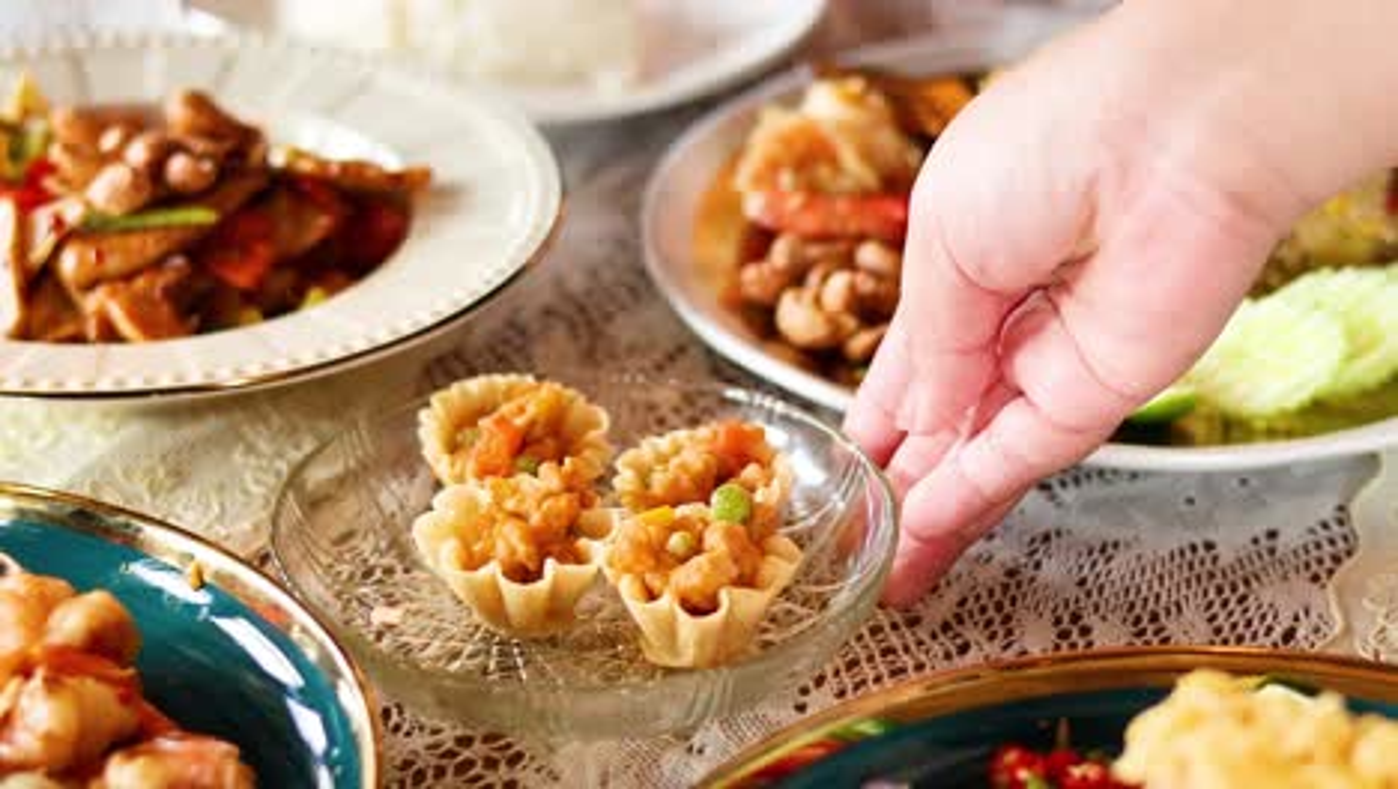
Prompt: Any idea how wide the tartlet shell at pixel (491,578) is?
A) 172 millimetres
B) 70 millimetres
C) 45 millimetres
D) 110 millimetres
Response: C

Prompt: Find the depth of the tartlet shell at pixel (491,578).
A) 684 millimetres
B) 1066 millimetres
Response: A

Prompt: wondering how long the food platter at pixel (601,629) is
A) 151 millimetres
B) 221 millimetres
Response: A

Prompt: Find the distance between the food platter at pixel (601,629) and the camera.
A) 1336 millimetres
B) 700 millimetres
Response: B

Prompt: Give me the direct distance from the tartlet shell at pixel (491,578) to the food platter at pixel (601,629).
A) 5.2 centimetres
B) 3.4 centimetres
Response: B

